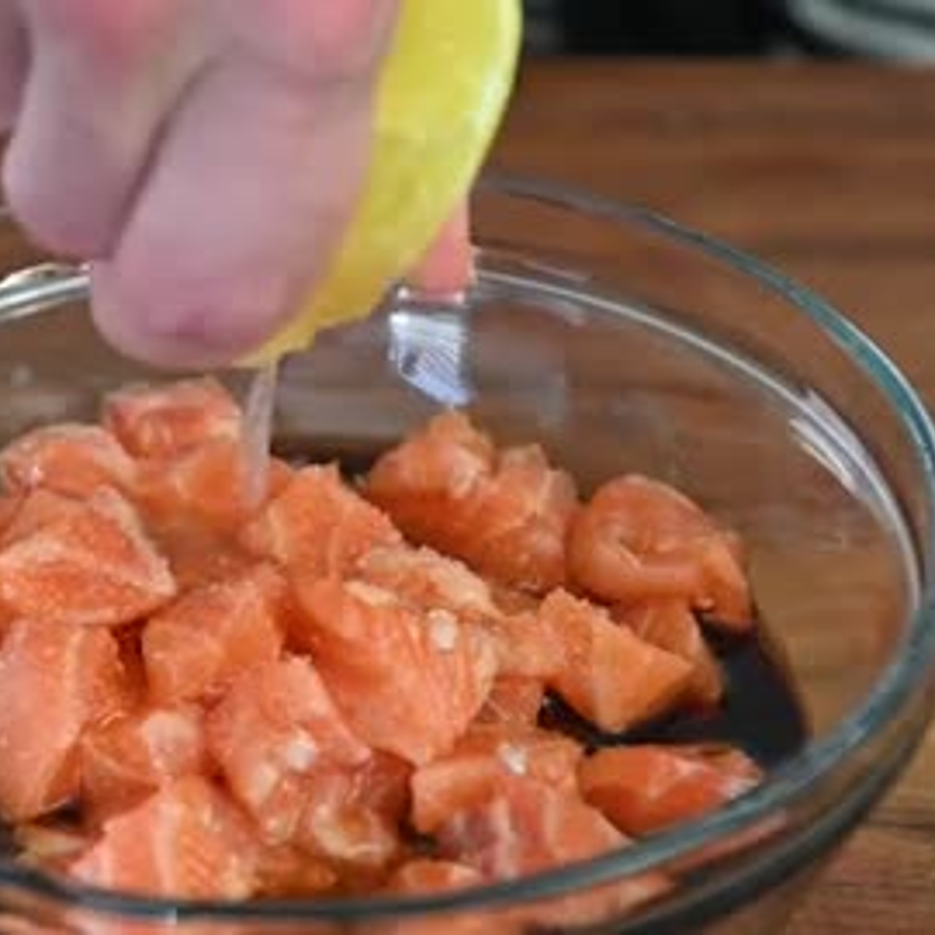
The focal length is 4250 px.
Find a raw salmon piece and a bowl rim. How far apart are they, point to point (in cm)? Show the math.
Raw salmon piece: pixel (545, 846), depth: about 59.6 cm
Bowl rim: pixel (507, 891), depth: about 55.0 cm
Gap across the image: about 0.8 cm
Depth gap = 59.6 - 55.0 = 4.6 cm
Straight-line distance = sqrt(gap across the image^2 + depth gap^2) = sqrt(0.8^2 + 4.6^2) = 4.7 cm
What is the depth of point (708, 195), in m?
0.86
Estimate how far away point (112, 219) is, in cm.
50.2
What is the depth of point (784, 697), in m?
0.66
